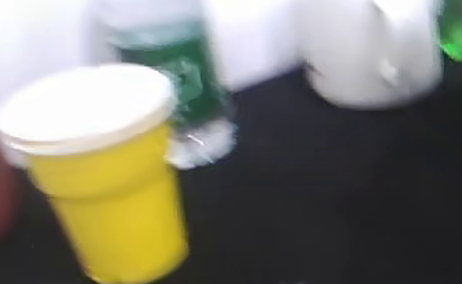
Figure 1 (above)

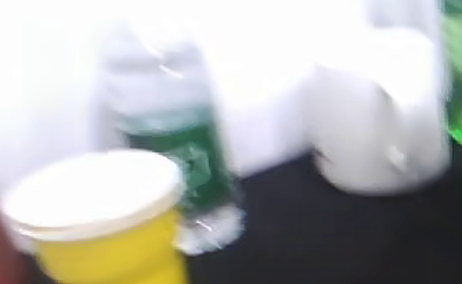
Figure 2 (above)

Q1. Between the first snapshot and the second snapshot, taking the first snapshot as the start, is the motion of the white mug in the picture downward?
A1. Yes.

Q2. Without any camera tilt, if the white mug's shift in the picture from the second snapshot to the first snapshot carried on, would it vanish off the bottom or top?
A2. Top.

